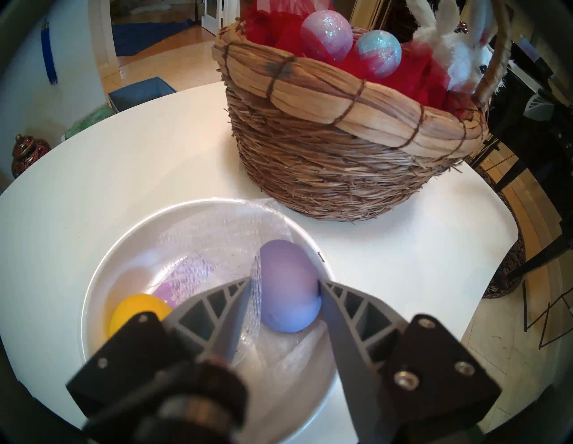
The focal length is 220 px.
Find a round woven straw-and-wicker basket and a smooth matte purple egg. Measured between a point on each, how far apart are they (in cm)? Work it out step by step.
Round woven straw-and-wicker basket: at (340, 154), depth ≈ 13.4 cm
Smooth matte purple egg: at (287, 287), depth ≈ 12.3 cm
Difference in the image plane ≈ 8.6 cm
Depth difference = 13.4 − 12.3 = 1.1 cm
Distance = √(difference in the image plane² + depth difference²) = √(8.6² + 1.1²) = 8.7 cm
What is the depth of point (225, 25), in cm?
247.6
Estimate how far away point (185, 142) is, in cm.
23.8
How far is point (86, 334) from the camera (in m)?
0.09
